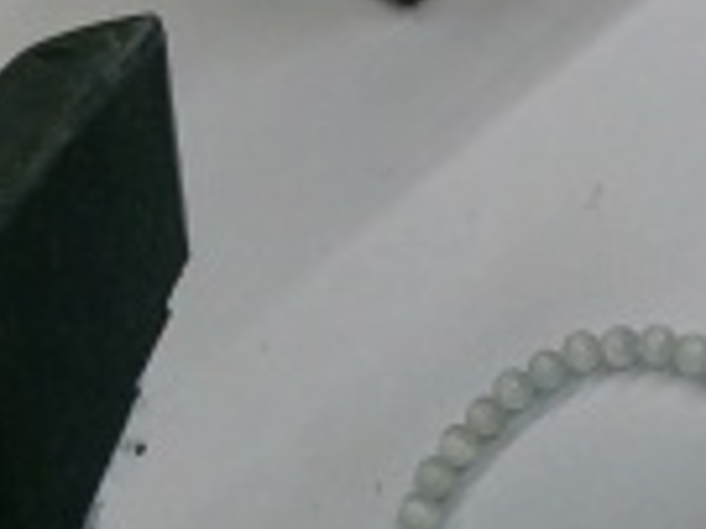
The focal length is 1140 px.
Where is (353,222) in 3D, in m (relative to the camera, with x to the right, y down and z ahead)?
(0.001, -0.008, 0.207)

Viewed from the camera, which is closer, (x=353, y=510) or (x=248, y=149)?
(x=353, y=510)

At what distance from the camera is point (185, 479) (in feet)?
0.62

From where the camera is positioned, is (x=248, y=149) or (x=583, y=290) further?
(x=248, y=149)

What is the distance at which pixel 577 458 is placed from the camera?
0.16 metres

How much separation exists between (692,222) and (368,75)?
82 mm

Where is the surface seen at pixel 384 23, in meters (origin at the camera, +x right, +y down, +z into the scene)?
(0.007, -0.051, 0.240)

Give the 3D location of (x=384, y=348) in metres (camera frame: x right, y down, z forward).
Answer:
(0.006, 0.013, 0.187)

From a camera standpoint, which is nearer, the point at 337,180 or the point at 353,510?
the point at 353,510

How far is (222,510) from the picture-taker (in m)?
0.18

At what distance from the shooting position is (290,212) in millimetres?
216

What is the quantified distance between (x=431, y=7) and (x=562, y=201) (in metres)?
0.07

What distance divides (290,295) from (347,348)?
0.71 inches

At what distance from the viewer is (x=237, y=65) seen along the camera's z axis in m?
0.25

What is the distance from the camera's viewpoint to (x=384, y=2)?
9.62 inches

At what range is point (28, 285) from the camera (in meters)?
0.08

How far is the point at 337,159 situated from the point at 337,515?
0.244 feet

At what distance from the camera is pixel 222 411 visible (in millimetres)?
193

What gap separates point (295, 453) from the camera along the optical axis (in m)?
0.18

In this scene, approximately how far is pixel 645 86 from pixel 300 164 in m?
0.07

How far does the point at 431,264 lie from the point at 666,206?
41 mm
